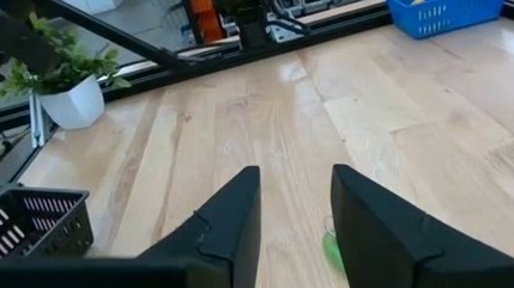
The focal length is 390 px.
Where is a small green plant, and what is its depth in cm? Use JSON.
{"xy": [79, 65], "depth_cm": 58.5}
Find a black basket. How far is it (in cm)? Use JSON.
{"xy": [31, 224], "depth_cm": 38.9}
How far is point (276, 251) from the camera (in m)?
0.300
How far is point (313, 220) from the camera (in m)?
0.317
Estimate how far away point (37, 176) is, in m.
0.511
